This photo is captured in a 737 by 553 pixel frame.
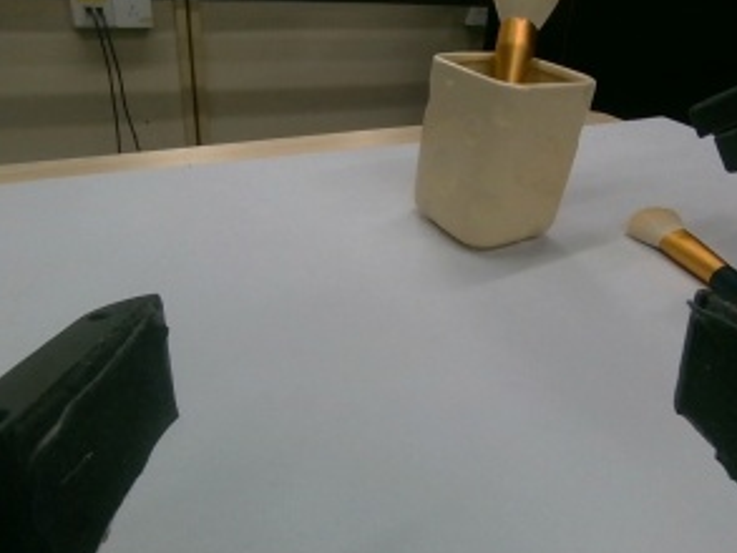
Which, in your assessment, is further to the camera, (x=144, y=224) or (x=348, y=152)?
(x=348, y=152)

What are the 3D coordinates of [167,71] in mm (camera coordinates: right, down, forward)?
(-505, -515, 1372)

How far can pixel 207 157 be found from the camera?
51.2 centimetres

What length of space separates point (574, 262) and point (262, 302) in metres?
0.205

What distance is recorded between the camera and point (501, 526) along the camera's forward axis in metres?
0.195

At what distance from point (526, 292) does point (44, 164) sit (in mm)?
420

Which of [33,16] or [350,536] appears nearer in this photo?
[350,536]

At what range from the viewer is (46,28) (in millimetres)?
1188

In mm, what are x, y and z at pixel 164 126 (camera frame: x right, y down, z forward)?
(-536, -393, 1437)

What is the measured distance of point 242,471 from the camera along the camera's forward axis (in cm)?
20.4

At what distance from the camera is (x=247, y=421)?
22.5 centimetres

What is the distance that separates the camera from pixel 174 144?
1.478 metres

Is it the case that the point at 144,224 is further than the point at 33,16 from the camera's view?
No

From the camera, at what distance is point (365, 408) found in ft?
0.774

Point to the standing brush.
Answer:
[521,1]

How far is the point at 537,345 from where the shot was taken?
0.929 ft

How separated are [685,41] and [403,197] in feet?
2.903

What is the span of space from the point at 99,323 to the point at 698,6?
1.190m
